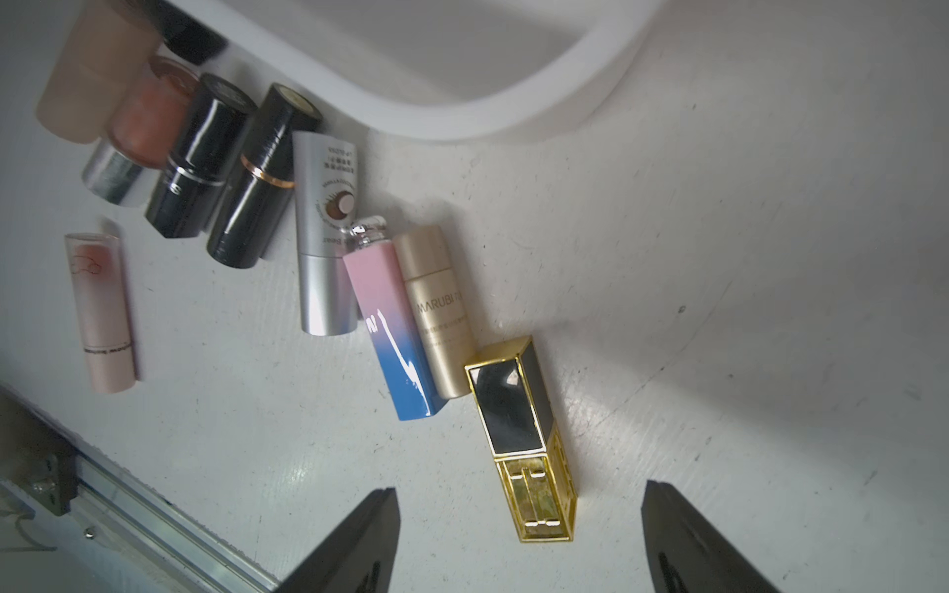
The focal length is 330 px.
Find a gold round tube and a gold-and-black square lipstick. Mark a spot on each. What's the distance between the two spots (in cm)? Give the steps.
Gold round tube: pixel (441, 313), depth ≈ 13.3 cm
Gold-and-black square lipstick: pixel (519, 420), depth ≈ 12.8 cm
Difference in the image plane ≈ 4.9 cm
Depth difference = 13.3 − 12.8 = 0.5 cm
Distance = √(difference in the image plane² + depth difference²) = √(4.9² + 0.5²) = 4.9 cm
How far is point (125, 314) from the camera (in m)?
0.204
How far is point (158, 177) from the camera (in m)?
0.154
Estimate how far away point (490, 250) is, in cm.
13.5
